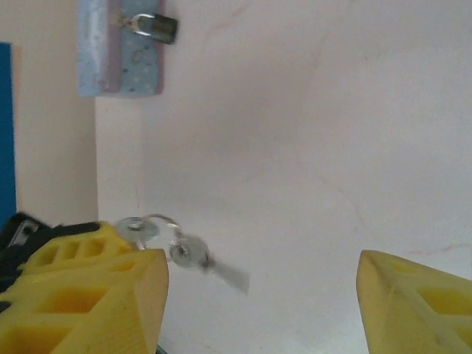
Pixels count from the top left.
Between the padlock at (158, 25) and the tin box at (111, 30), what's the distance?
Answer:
~2.2in.
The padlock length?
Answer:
~2.3in.
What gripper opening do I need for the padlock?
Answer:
~1.1in.
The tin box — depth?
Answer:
~16.1in.
